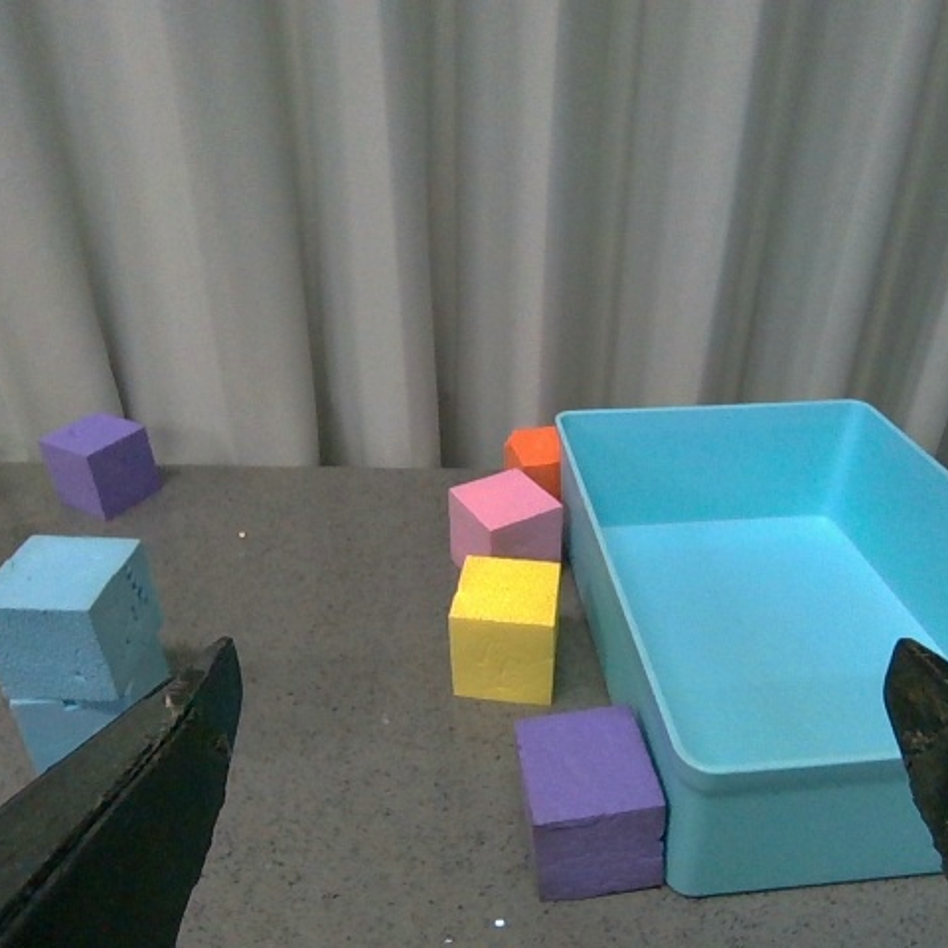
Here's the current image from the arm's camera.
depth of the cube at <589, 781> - 348 mm
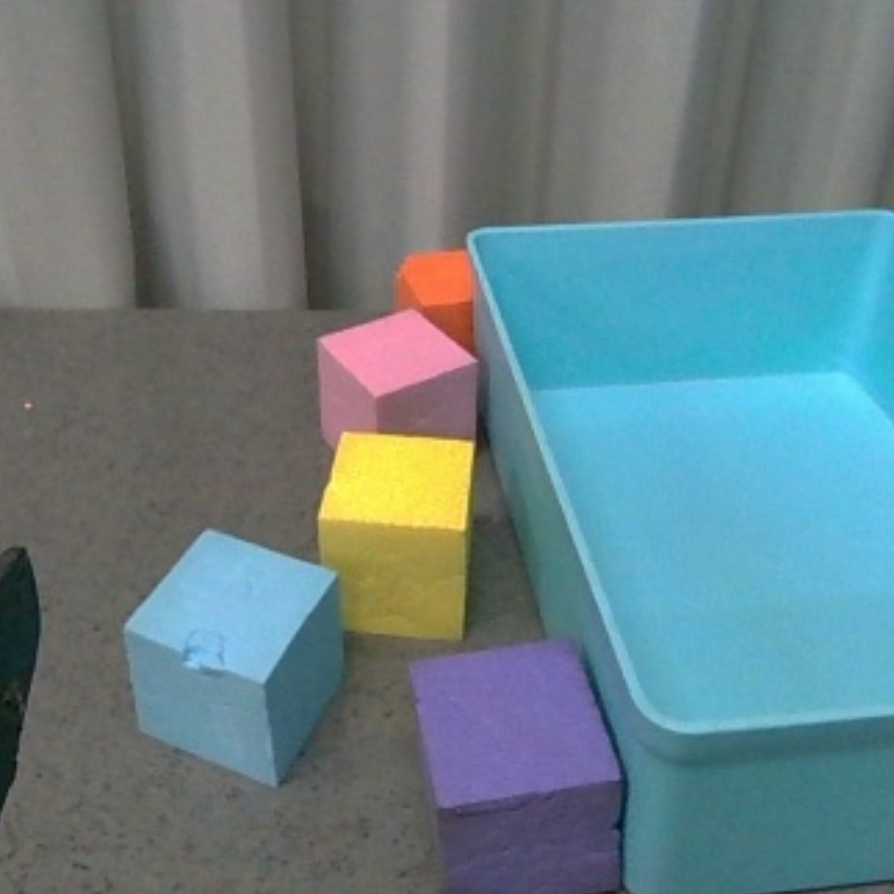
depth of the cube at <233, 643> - 394 mm
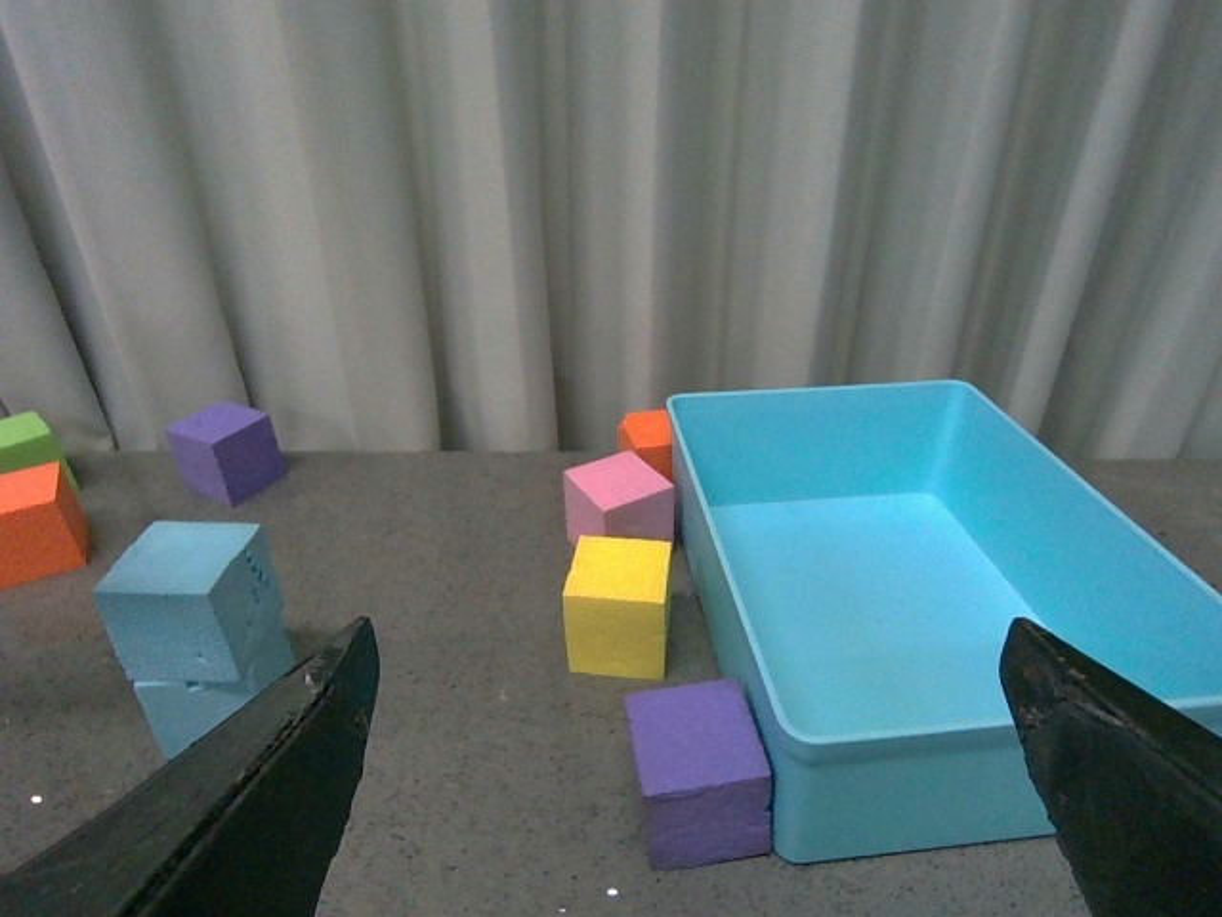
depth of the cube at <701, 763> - 341 mm
